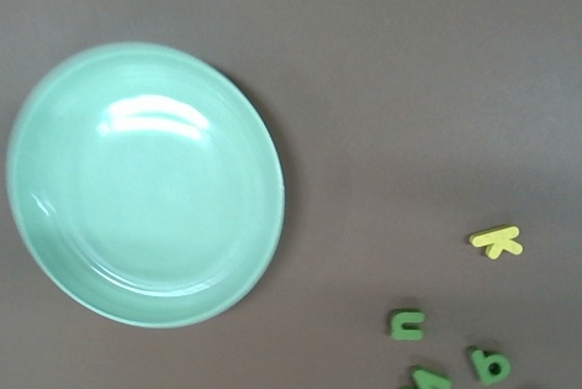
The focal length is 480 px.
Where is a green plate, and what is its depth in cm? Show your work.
Position in the image: (144, 183)
Edges: (145, 45), (145, 326)
Apparent size = 326 − 45 = 281 px
Real size ≈ 20.1 cm
Distance from the camera = focal length × real size / apparent size = 480 × 20.1 / 281 = 34.3 cm
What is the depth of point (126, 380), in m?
0.410
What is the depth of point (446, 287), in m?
0.370
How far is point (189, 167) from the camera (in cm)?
35.3
